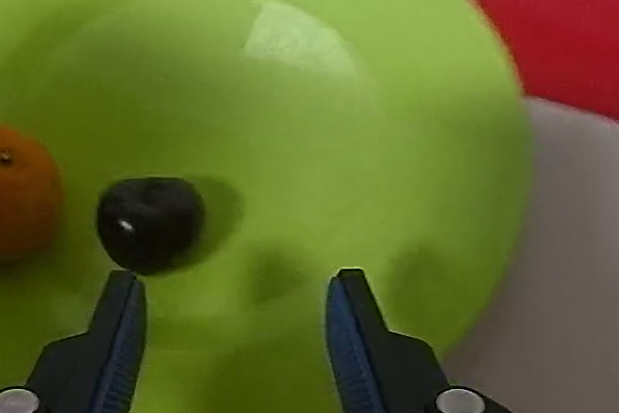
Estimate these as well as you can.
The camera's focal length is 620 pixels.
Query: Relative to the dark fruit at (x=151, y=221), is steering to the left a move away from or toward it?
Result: toward
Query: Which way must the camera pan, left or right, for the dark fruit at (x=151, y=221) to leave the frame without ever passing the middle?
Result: right
